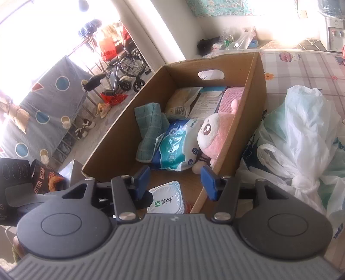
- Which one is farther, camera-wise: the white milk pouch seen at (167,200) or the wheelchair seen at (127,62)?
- The wheelchair
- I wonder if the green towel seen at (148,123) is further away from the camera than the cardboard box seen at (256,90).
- Yes
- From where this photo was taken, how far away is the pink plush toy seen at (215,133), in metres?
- 0.263 m
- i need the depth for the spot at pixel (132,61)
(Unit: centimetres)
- 177.2 cm
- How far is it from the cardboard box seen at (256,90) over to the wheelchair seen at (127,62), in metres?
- 1.751 m
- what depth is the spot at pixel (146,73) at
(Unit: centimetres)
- 223.3 cm
